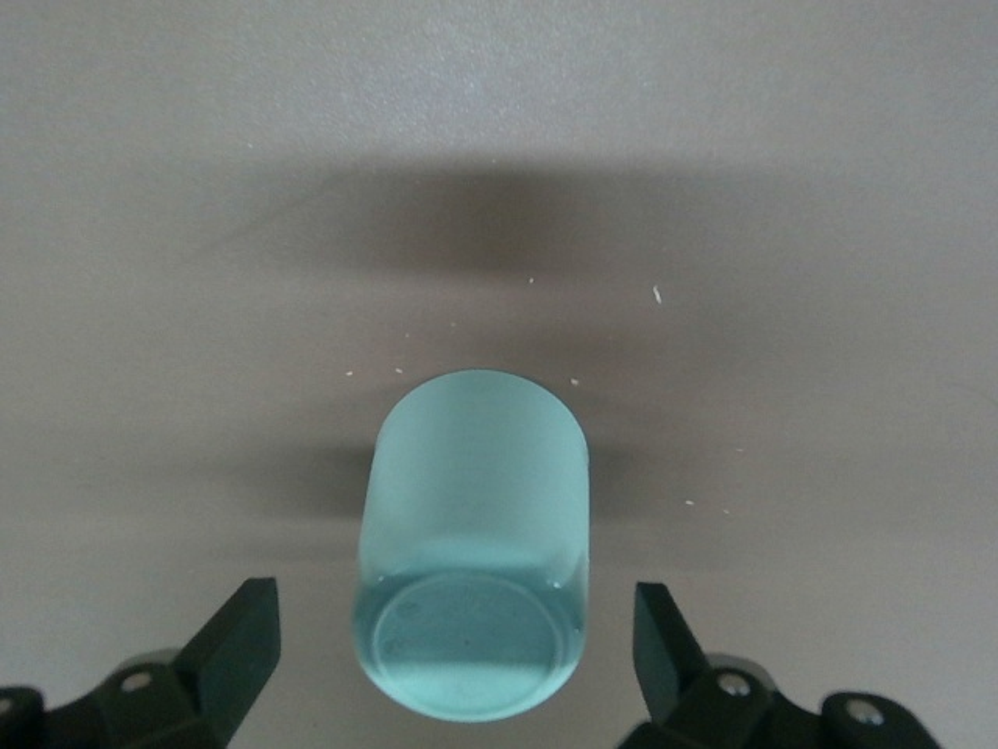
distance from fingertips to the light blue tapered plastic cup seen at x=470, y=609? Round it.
0.03 m
